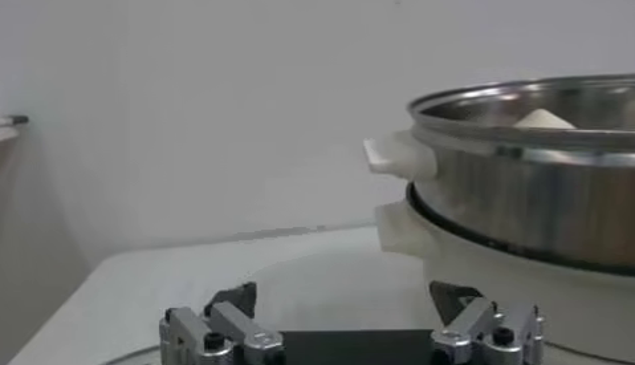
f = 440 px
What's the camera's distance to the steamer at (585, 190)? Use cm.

About 21.2 cm

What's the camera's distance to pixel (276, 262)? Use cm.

About 59.6 cm

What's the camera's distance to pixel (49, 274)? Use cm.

About 69.7 cm

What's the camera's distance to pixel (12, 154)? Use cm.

About 64.3 cm

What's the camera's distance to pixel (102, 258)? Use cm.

About 69.5 cm

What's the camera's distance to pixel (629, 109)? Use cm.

About 39.5 cm

